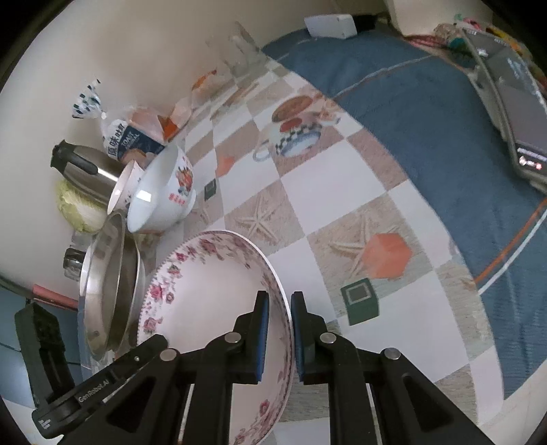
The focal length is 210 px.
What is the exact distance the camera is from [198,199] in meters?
0.243

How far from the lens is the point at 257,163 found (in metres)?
0.208

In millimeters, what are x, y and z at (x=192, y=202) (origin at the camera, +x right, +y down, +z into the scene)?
(-98, -26, 241)

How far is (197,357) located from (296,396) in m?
0.085

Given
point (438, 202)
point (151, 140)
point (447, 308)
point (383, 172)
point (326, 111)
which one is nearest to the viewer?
point (447, 308)

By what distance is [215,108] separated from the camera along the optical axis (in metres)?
0.342

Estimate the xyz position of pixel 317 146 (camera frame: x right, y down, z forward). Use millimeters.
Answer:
(39, -67, 175)

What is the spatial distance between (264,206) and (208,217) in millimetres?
73

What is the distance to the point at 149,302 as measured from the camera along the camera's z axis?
185 millimetres

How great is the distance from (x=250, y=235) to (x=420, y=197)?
134 mm

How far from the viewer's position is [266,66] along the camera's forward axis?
0.323m

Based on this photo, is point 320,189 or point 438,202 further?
point 320,189

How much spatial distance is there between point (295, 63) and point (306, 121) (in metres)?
0.168

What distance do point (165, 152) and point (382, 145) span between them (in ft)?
0.811

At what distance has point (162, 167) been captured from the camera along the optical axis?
9.86 inches

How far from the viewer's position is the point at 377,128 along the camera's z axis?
15.0 centimetres

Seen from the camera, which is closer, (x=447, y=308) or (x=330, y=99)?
(x=447, y=308)

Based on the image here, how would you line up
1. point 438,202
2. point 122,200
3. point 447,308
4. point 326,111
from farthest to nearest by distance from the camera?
point 122,200 → point 326,111 → point 438,202 → point 447,308

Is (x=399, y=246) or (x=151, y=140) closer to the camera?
(x=399, y=246)

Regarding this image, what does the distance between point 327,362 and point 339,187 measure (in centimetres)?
11.9

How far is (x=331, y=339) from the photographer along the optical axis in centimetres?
7.2

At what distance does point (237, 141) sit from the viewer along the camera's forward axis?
247 millimetres

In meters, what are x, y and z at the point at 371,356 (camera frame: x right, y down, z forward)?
(0.039, 0.052, 0.064)
